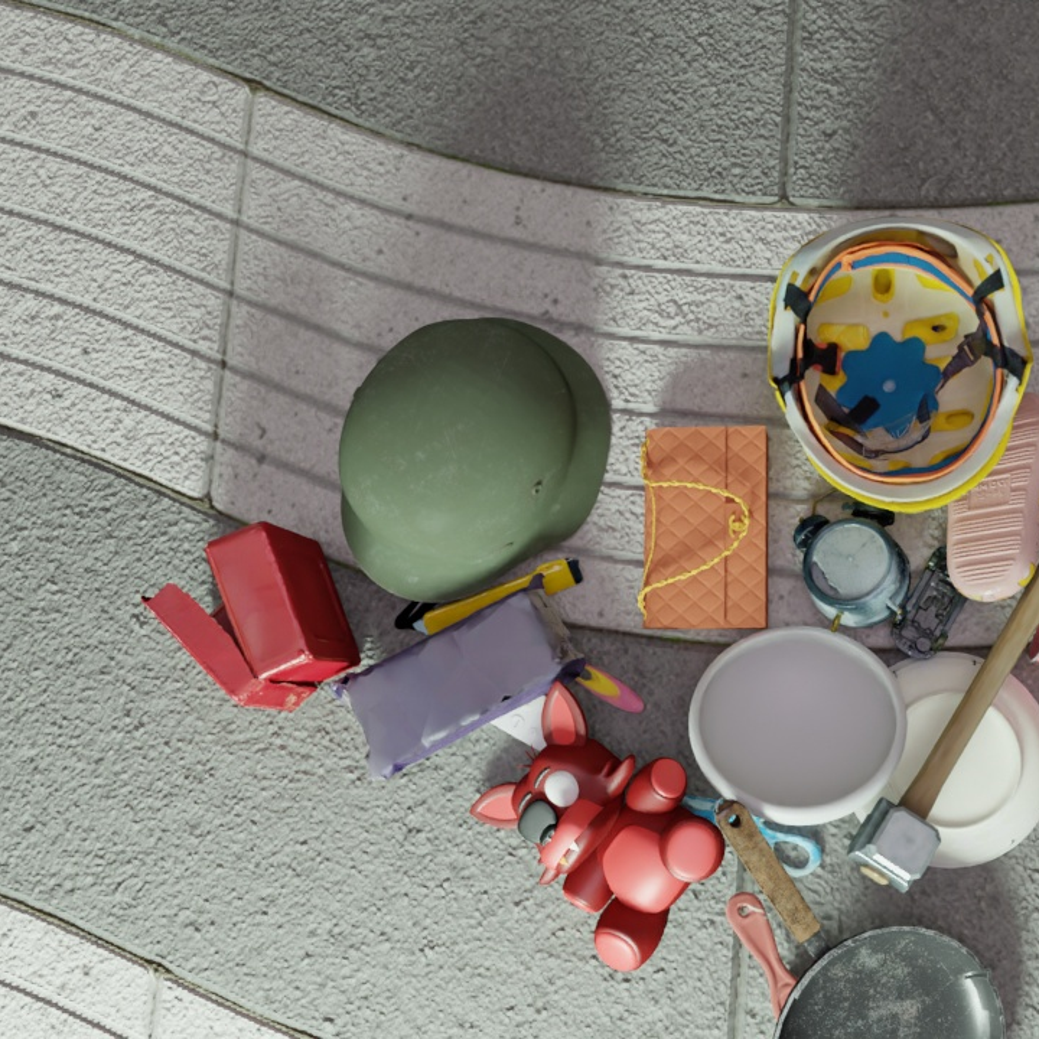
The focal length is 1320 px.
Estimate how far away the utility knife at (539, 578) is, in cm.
115.5
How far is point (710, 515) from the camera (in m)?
1.108
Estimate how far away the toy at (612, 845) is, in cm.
108.3
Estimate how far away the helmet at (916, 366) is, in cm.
110.7
